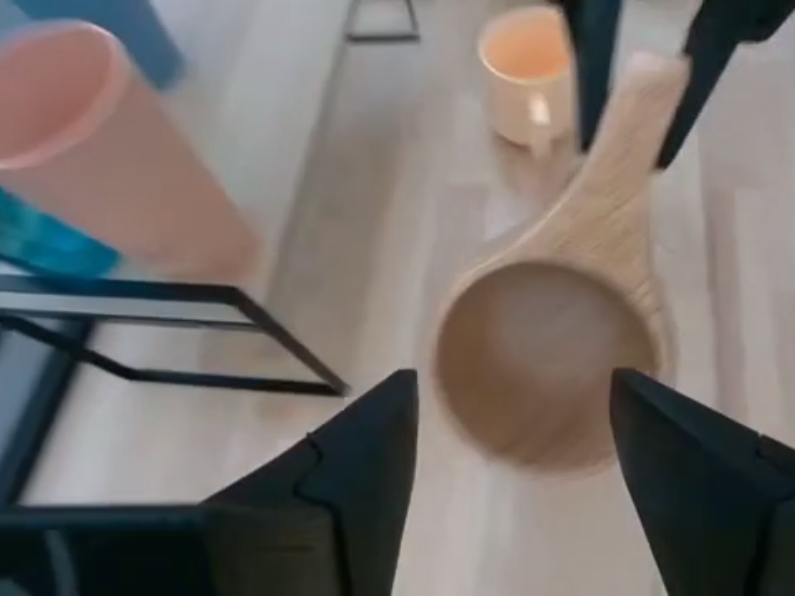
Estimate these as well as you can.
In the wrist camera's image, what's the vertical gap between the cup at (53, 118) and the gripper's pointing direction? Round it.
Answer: 5 cm up.
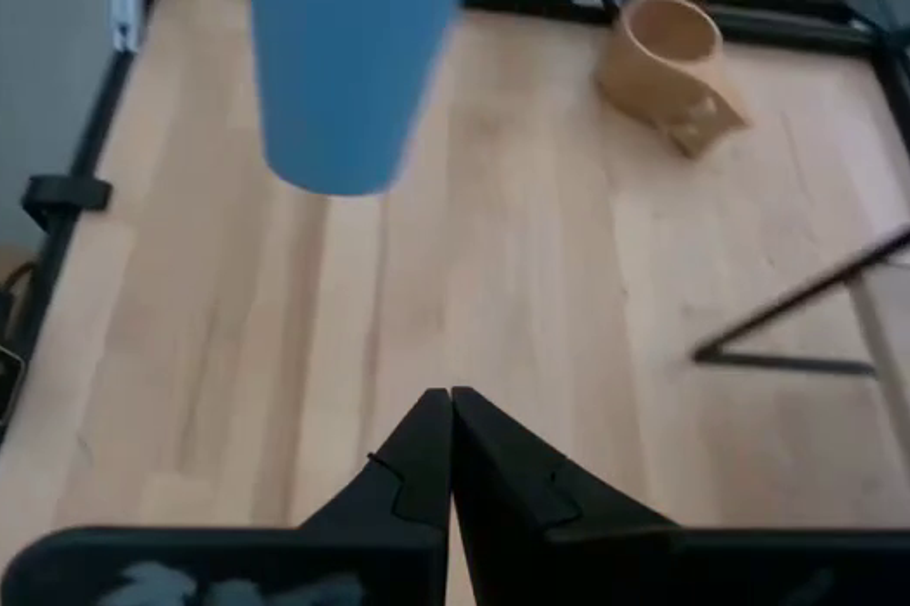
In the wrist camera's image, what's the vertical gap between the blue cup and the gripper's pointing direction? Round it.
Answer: 6 cm up.
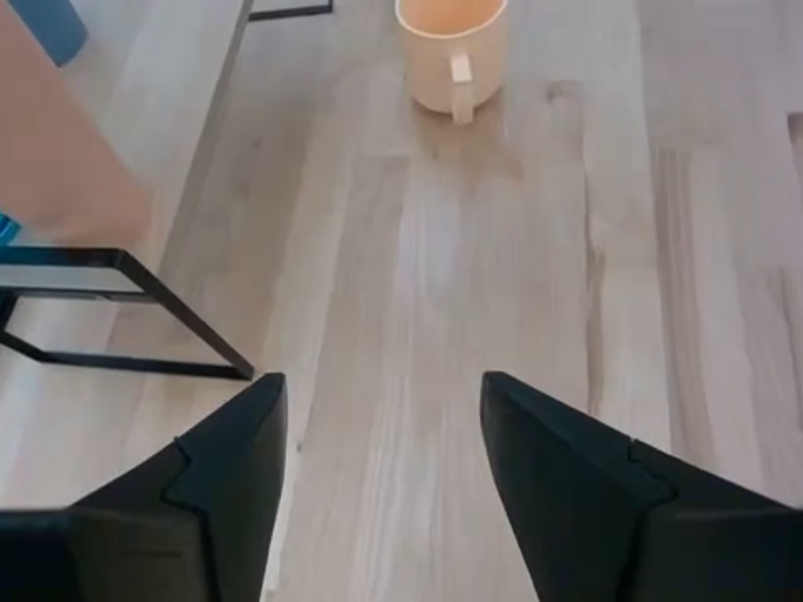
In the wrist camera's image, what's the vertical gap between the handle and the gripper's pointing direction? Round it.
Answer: 9 cm up.
